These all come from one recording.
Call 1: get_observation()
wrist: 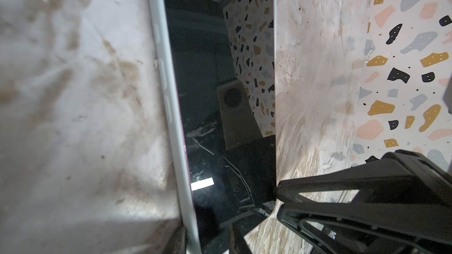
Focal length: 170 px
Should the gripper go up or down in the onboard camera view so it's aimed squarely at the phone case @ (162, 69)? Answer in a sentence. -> That's a move up.
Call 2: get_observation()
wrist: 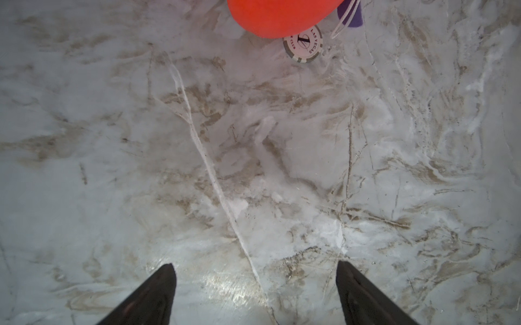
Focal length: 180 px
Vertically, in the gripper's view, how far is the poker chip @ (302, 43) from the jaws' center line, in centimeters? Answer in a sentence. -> You need 11.2 cm up.
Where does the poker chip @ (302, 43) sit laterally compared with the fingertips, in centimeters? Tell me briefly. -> From here, 4.8 cm right.
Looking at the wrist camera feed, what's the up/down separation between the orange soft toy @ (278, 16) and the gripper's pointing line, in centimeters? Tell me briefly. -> Should be 12.3 cm up.
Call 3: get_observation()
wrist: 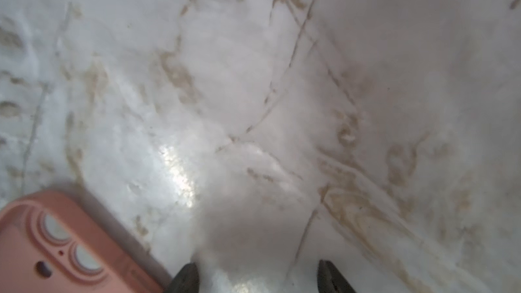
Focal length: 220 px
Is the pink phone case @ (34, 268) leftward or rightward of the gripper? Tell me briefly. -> Left, that's it.
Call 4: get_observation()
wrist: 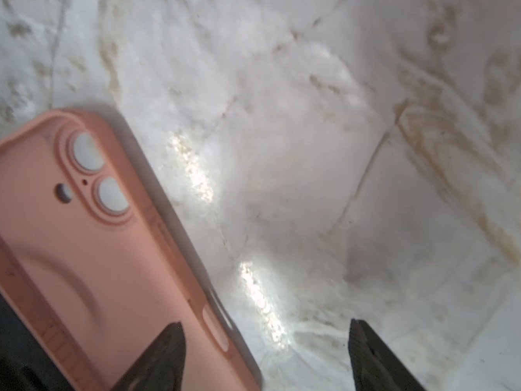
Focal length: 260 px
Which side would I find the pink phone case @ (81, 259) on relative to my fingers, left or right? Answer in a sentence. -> That's left.
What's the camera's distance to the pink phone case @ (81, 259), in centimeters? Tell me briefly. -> Around 11.2 cm.
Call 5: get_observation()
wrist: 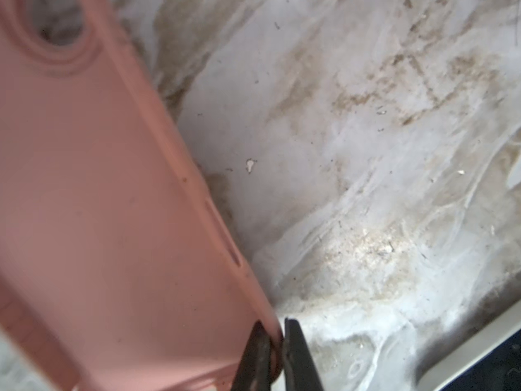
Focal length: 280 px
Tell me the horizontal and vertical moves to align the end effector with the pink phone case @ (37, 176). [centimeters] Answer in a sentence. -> Move the gripper 7.4 cm left and 5.0 cm up.
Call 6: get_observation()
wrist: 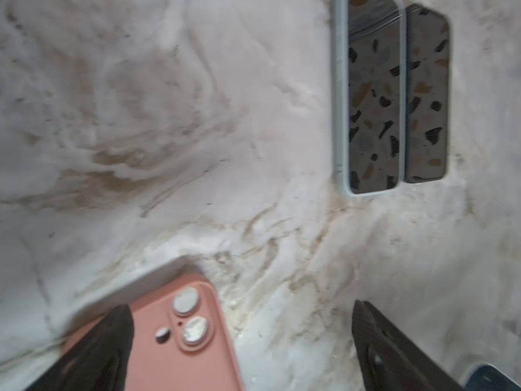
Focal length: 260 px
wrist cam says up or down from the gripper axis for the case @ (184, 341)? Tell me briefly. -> Down, in its own frame.
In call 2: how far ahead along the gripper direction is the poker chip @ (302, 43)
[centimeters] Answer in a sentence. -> I'd say 15.1 cm.
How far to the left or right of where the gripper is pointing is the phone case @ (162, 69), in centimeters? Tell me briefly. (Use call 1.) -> 1.8 cm left or so.
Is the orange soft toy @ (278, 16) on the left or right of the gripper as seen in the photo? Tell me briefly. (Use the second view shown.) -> The orange soft toy @ (278, 16)? right.
